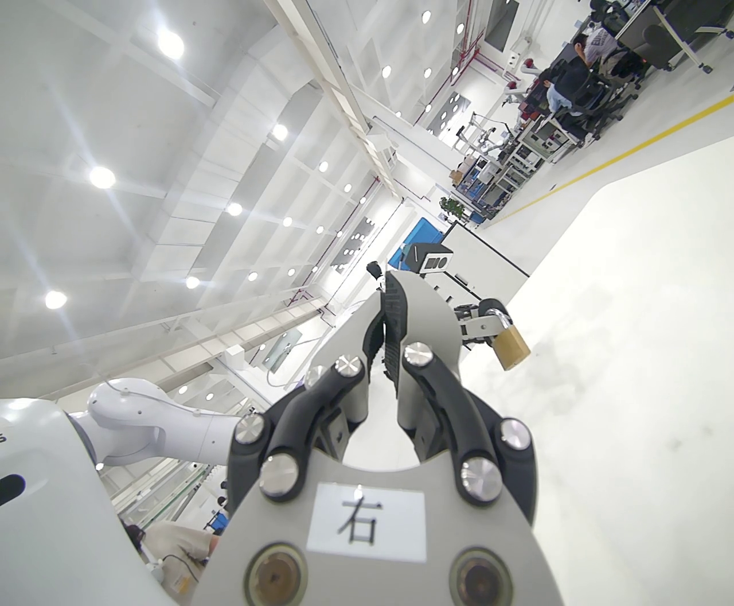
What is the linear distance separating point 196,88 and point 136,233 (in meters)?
1.742

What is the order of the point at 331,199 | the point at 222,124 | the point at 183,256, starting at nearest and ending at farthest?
the point at 222,124 < the point at 183,256 < the point at 331,199

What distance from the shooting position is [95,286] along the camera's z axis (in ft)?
9.479

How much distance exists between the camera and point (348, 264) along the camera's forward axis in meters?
6.444

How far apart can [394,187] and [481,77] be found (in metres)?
3.109

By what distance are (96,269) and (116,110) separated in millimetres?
1745

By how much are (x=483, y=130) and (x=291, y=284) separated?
5.493 metres

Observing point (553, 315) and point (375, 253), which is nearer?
point (553, 315)

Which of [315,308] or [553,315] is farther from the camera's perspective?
[315,308]

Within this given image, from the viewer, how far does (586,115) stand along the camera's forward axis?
12.323ft

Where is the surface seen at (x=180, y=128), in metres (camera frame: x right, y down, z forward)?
(-2.019, -1.680, 2.680)

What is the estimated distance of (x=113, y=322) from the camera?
334.6 centimetres

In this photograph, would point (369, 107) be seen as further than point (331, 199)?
No

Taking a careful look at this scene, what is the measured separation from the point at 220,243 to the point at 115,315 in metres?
1.678

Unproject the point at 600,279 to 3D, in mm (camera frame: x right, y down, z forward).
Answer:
(320, -15, 375)

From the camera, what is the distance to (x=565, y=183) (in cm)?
371.3

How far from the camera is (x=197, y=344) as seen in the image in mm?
4972

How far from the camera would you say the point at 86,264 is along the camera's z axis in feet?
8.885

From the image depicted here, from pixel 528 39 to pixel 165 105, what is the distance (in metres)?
6.755

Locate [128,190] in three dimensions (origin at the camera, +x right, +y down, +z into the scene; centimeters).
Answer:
(-253.5, -102.6, 261.6)

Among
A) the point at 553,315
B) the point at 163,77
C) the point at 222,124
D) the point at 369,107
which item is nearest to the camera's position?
the point at 553,315

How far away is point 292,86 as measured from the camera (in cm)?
320.9

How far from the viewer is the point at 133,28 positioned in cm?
184.4
